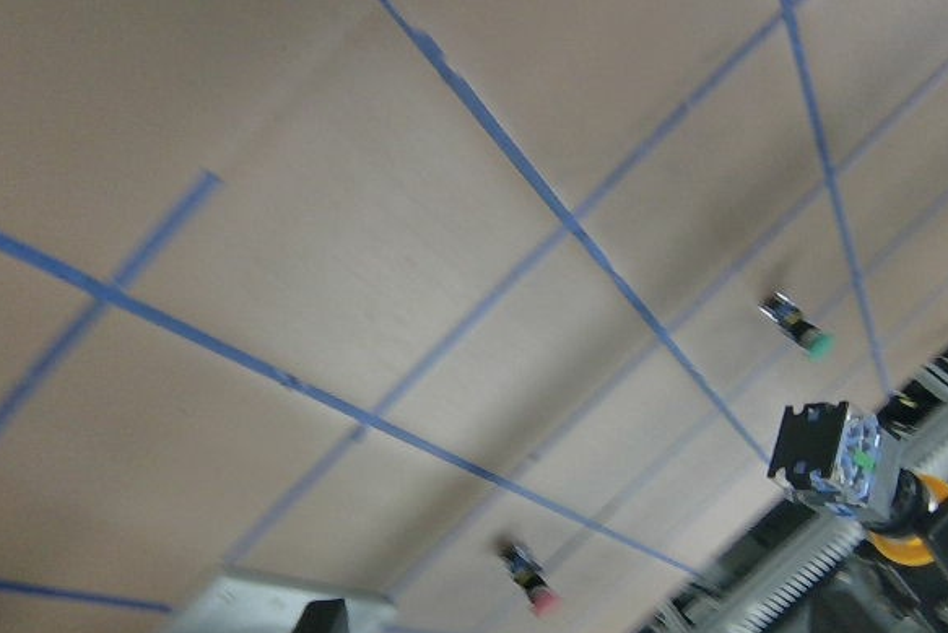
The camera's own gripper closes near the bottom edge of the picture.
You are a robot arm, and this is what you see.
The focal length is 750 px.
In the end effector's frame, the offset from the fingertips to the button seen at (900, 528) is 226 mm right, 95 mm down and 304 mm forward.
